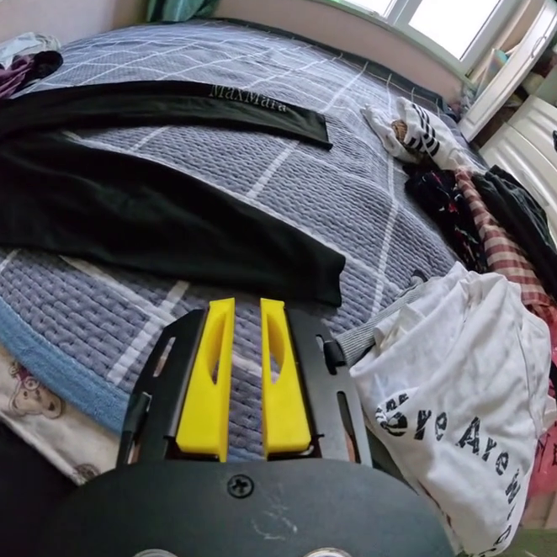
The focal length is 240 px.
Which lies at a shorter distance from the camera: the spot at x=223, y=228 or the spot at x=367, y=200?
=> the spot at x=223, y=228
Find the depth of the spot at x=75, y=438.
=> roughly 12.3 centimetres
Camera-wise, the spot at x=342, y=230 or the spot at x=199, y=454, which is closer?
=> the spot at x=199, y=454
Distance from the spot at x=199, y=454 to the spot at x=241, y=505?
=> roughly 2.1 centimetres
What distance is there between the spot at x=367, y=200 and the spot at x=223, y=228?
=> roughly 23.8 centimetres
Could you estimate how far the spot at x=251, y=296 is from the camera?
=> roughly 22.7 centimetres
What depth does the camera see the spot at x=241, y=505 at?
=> roughly 3.5 centimetres
